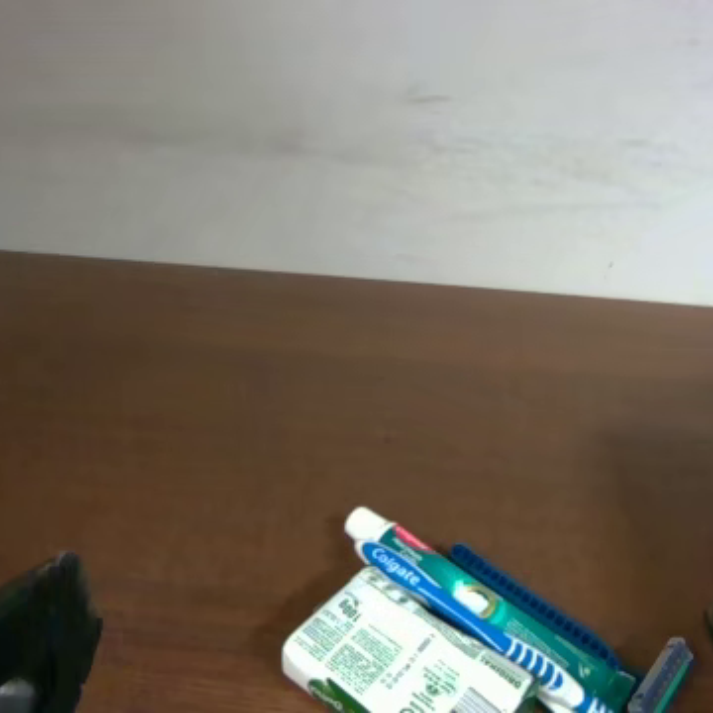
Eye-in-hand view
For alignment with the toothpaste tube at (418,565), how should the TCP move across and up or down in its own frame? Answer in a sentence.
You'd move 0.4 cm to the right and 14.2 cm down.
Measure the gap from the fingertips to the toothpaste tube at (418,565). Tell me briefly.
About 20.7 cm straight-line.
